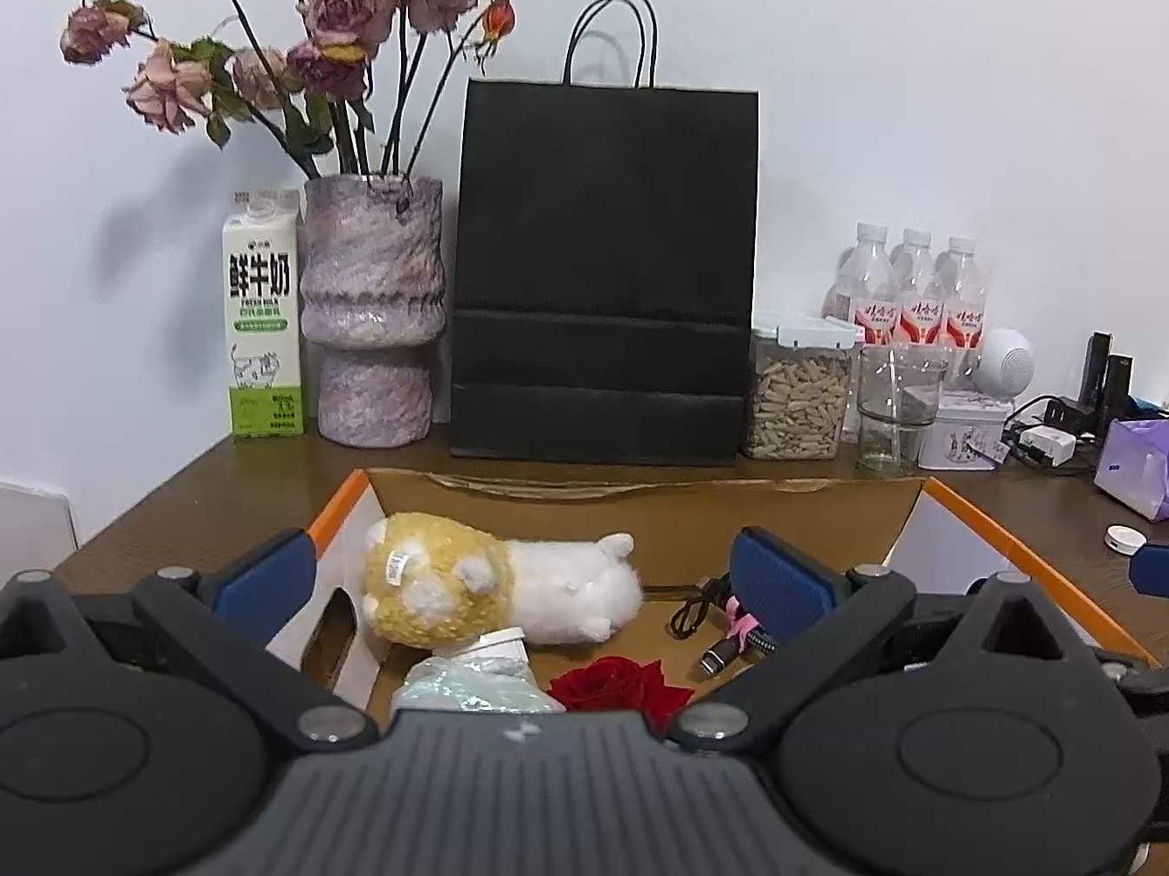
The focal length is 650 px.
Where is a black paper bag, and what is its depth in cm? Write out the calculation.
Pixel: (605, 277)
Edges: (458, 220), (754, 234)
Size in the image = √((754 − 458)² + (234 − 220)²) = 296 px
Actual size ≈ 25.2 cm
Distance = focal length × actual size / size in the image = 650 × 25.2 / 296 = 55.3 cm
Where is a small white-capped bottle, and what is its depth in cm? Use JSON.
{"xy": [482, 670], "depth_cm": 20.4}
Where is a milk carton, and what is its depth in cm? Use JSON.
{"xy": [264, 329], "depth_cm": 57.9}
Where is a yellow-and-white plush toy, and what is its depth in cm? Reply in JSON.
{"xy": [495, 587], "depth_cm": 23.3}
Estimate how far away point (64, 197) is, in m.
0.66
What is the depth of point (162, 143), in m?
0.64
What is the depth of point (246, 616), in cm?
10.6
